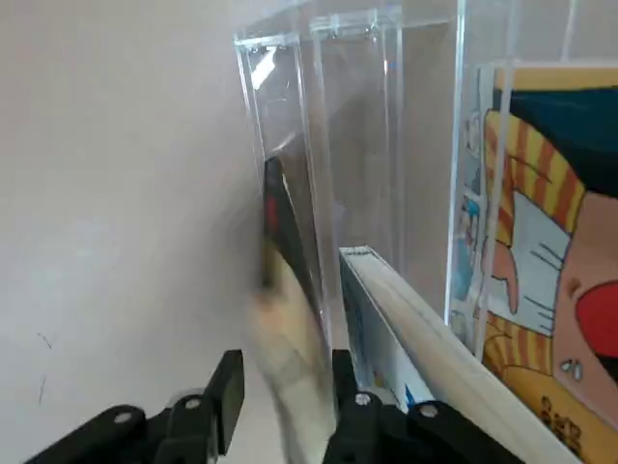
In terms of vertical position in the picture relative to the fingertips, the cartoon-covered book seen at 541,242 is further up.
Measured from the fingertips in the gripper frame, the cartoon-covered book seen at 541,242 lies 0.080 m right, 0.056 m up and 0.034 m back.
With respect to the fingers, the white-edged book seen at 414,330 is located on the right.
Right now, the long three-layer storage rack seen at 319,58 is 0.226 m from the gripper tips.
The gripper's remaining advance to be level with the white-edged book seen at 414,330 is 0.015 m.
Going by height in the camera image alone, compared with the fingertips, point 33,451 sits lower.
